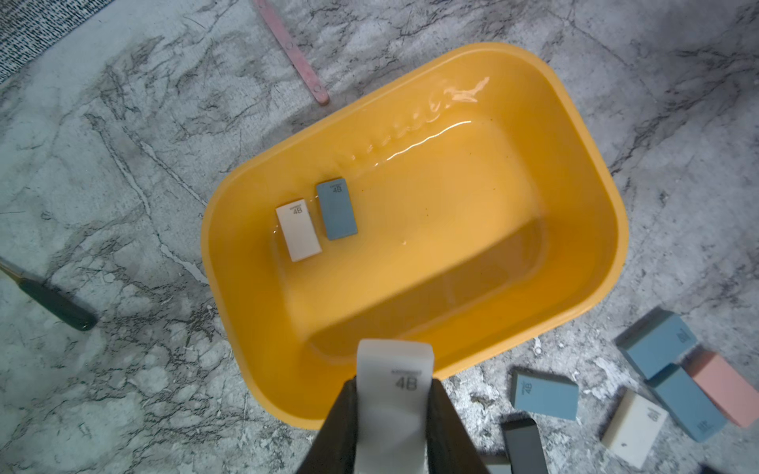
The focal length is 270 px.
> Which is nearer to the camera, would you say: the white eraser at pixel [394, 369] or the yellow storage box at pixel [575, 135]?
The white eraser.
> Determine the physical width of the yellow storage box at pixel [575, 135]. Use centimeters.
16.3 cm.
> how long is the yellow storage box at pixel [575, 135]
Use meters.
0.240 m.
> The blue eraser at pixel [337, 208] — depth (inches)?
8.4 in.
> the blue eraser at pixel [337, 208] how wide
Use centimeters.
2.5 cm.
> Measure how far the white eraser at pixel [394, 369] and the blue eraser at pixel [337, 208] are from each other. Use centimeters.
15.5 cm.
